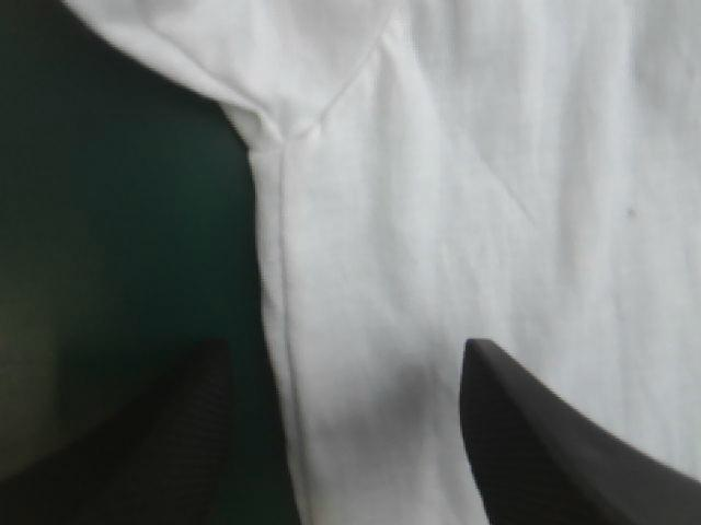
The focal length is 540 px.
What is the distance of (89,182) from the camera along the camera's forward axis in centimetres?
12.1

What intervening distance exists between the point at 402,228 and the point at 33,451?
9.7cm

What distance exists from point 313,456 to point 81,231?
7.5 cm

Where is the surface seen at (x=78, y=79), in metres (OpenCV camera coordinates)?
(-0.058, -0.034, 0.118)

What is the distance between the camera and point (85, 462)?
0.236ft

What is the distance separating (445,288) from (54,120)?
97 millimetres

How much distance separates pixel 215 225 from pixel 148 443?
5.8 cm

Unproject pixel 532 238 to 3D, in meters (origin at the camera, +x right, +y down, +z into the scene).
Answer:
(0.047, 0.001, 0.137)

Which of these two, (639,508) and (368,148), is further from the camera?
(368,148)

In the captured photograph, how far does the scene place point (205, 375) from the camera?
0.326 feet

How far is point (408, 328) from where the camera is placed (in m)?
0.13

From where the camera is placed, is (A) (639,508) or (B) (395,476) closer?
(A) (639,508)

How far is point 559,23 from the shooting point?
0.14 metres

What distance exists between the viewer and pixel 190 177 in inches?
4.88

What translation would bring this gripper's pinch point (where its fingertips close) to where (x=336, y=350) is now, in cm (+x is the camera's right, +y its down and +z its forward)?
(-0.4, -0.3, 1.2)

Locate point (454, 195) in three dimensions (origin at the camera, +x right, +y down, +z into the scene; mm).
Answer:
(26, -10, 132)

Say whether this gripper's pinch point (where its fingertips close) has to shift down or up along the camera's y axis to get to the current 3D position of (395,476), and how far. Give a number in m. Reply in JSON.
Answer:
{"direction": "down", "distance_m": 0.029}

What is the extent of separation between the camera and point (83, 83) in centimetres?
11.8

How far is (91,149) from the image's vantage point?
4.73 inches

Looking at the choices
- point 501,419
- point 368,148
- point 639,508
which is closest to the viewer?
point 639,508

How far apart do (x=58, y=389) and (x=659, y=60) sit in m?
0.17

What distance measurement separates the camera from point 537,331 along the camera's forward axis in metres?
0.14

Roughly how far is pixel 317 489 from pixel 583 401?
0.235 ft

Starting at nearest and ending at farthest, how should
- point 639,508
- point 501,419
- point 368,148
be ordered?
point 639,508
point 501,419
point 368,148

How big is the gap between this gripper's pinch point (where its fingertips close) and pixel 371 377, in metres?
0.01

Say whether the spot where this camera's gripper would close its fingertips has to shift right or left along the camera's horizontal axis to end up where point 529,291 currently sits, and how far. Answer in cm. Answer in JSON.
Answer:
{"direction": "right", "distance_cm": 4.5}

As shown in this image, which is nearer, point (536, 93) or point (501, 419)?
point (501, 419)
